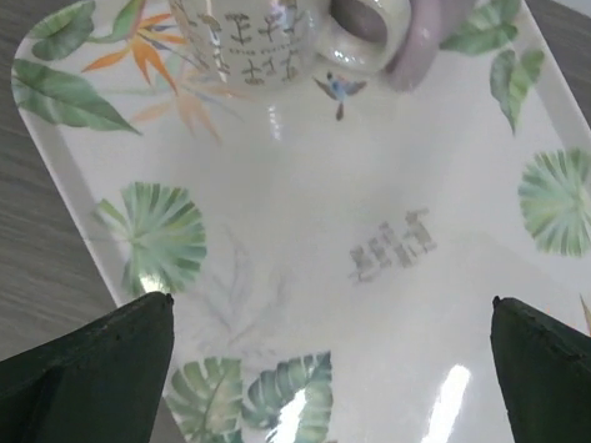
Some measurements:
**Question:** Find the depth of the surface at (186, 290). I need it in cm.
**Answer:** 33.0 cm

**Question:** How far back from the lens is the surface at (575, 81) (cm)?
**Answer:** 35.5 cm

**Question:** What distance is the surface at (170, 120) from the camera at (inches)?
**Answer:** 13.4 in

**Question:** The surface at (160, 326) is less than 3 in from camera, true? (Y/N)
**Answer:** N

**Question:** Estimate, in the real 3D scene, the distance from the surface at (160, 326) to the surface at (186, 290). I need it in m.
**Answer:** 0.188 m

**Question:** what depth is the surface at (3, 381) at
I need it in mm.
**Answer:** 89 mm

